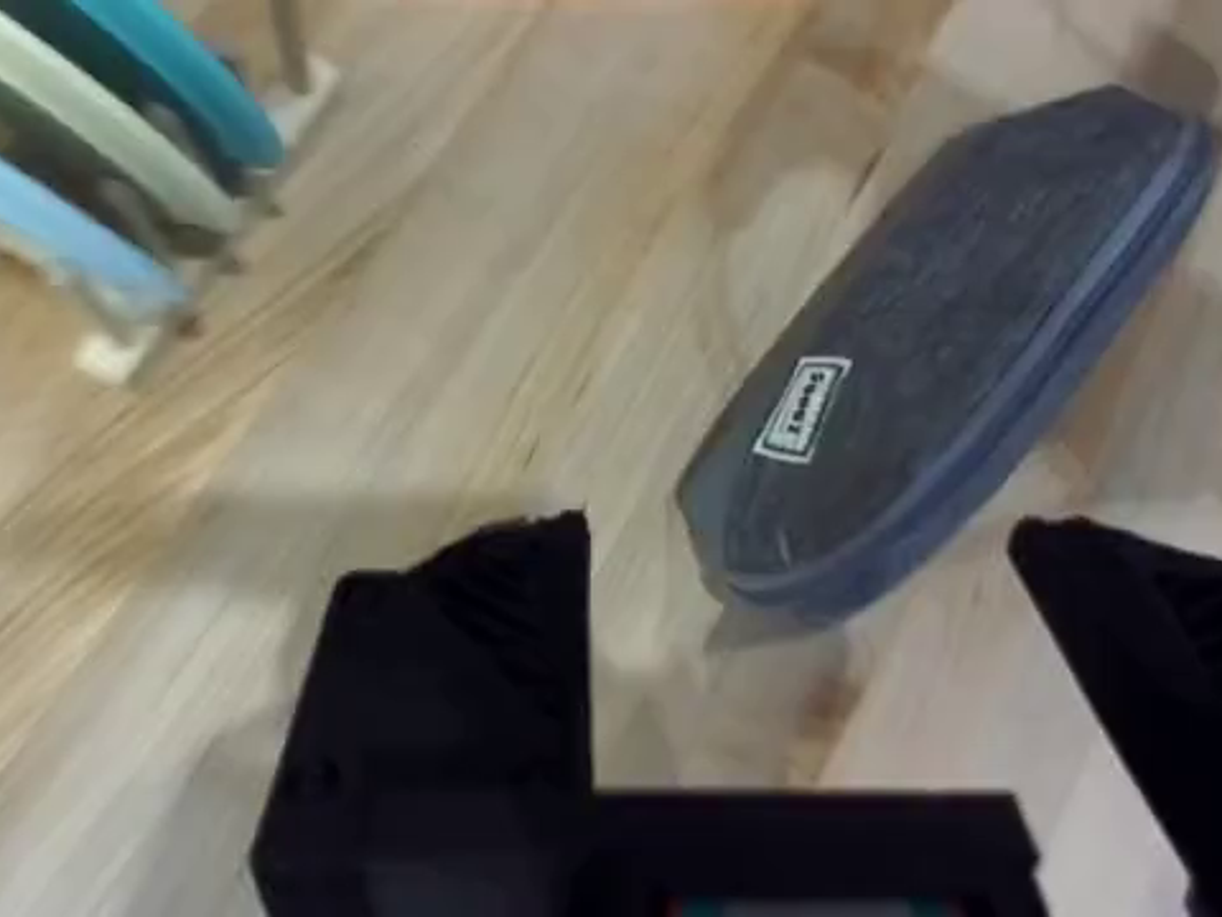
Longest side of the bag — how long?
A: 218 millimeters
B: 350 millimeters
A: 218 millimeters
If you stretched a string from the bag seen at (958, 332) straight to the rack seen at (118, 352), how long would it be?
A: 540 millimeters
B: 249 millimeters
B: 249 millimeters
Along the viewing direction, how far away is the bag?
A: 275 millimeters
B: 135 millimeters
C: 557 millimeters
A: 275 millimeters
